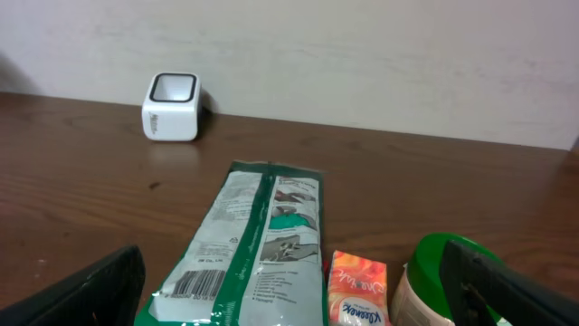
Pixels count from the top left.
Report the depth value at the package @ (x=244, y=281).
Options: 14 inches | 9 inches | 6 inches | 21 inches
9 inches
